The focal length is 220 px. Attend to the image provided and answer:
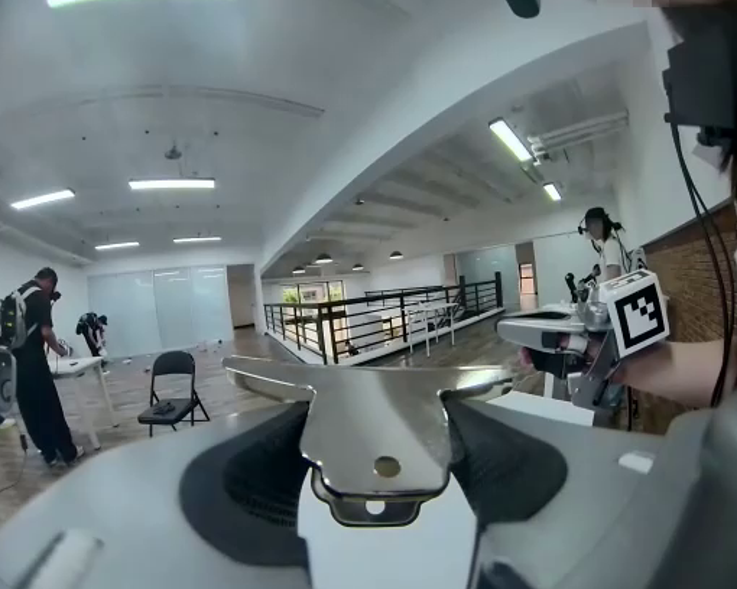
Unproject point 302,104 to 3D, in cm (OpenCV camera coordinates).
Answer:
(-80.7, -227.7, 207.5)

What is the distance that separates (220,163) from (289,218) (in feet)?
5.31

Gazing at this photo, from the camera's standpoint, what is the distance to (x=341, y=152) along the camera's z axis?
2026 mm

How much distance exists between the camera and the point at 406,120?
1.25 m

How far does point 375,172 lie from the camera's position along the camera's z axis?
5.711ft

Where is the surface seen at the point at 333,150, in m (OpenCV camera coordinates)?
(-0.409, -1.621, 2.187)

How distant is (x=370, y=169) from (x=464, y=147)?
8.736 ft

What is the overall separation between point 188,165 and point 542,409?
16.516 feet

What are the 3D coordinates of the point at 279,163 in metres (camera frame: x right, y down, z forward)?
(-1.601, -2.335, 3.421)

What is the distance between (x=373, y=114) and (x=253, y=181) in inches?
133.58

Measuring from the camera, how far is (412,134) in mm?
1250

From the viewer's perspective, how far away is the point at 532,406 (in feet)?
1.81

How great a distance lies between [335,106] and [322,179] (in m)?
0.90

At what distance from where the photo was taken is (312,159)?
2651 mm

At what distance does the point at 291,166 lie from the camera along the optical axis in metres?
3.40

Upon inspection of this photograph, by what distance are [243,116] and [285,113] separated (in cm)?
55.8

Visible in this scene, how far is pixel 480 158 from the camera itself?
342.8 cm

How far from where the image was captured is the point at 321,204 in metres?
2.45
